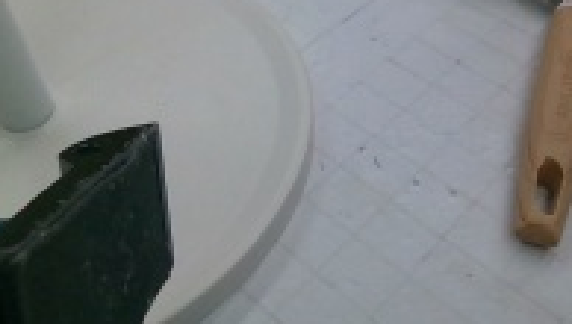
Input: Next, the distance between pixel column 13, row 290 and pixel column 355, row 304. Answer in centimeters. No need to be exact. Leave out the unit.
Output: 15
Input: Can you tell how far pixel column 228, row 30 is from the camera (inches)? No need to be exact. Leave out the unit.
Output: 11
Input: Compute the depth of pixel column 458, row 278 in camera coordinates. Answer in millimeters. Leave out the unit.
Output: 207
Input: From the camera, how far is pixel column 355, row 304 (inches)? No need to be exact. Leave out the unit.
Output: 8
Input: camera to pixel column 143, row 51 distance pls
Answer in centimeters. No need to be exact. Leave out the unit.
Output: 27
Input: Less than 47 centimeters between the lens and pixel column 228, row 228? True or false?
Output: True.
